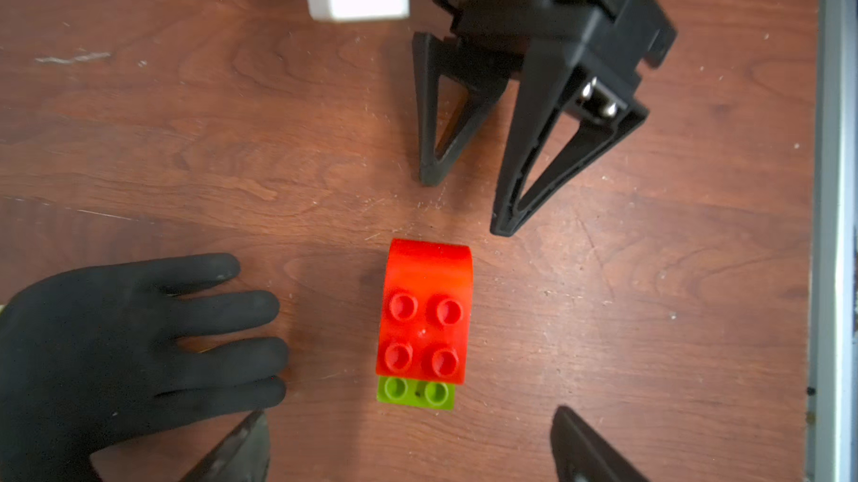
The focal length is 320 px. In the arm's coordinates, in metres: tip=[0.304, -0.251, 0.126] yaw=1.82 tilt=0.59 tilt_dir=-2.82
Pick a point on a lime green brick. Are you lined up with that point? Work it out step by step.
Lime green brick: pixel (402, 391)
Going straight down, the gripper lands at: (417, 387)
Offset right in the image ≈ -0.007 m
Offset up in the image ≈ -0.006 m
Image right, in the arm's axes = (cos(yaw), sin(yaw)) = (cos(1.82), sin(1.82)) = (-0.247, 0.969)
Image up, in the arm's axes = (-sin(yaw), cos(yaw)) = (-0.969, -0.247)
Move = offset right × image right + offset up × image up = -0.007 × (-0.247, 0.969) + (-0.006) × (-0.969, -0.247) = (0.008, -0.005) m
Goal = tip + move = (0.304, -0.251) + (0.008, -0.005) = (0.312, -0.256) m
Length of the move = √(0.008² + (-0.005)²) = 0.009 m
Lined up (within 0.02 m)? 0.009 < 0.02, so yes
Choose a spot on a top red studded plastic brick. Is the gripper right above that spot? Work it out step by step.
Top red studded plastic brick: pixel (428, 269)
Going straight down, the gripper lands at: (417, 387)
Offset right in the image ≈ 0.004 m
Offset up in the image ≈ 0.041 m
Image right, in the arm's axes = (cos(yaw), sin(yaw)) = (cos(1.82), sin(1.82)) = (-0.247, 0.969)
Image up, in the arm's axes = (-sin(yaw), cos(yaw)) = (-0.969, -0.247)
Move = offset right × image right + offset up × image up = 0.004 × (-0.247, 0.969) + 0.041 × (-0.969, -0.247) = (-0.041, -0.006) m
Goal = tip + move = (0.304, -0.251) + (-0.041, -0.006) = (0.263, -0.257) m
Length of the move = √((-0.041)² + (-0.006)²) = 0.041 m
Lined up (within 0.02 m)? 0.041 ≥ 0.02, so no
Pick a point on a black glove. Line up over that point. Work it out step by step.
Black glove: pixel (93, 379)
Going straight down, the gripper lands at: (417, 387)
Offset right in the image ≈ -0.187 m
Offset up in the image ≈ -0.015 m, after correcting for the viewing angle (in raw pixels, the point is above the landing spot)
Image right, in the arm's axes = (cos(yaw), sin(yaw)) = (cos(1.82), sin(1.82)) = (-0.247, 0.969)
Image up, in the arm's axes = (-sin(yaw), cos(yaw)) = (-0.969, -0.247)
Move = offset right × image right + offset up × image up = -0.187 × (-0.247, 0.969) + (-0.015) × (-0.969, -0.247) = (0.061, -0.177) m
Goal = tip + move = (0.304, -0.251) + (0.061, -0.177) = (0.365, -0.428) m
Length of the move = √(0.061² + (-0.177)²) = 0.187 m
Lined up already (within 0.02 m)? 0.187 ≥ 0.02, so no
